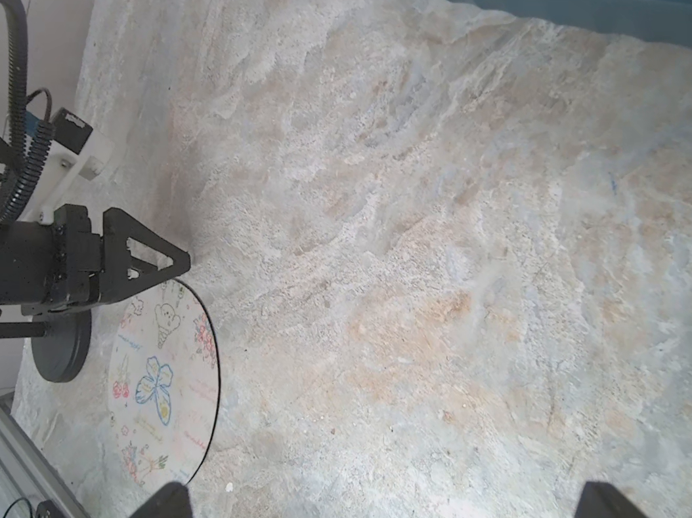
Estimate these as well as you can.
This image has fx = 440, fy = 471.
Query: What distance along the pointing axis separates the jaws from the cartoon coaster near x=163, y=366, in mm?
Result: 262 mm
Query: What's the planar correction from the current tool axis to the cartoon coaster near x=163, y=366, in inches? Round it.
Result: Left by 8 in, then down by 8 in
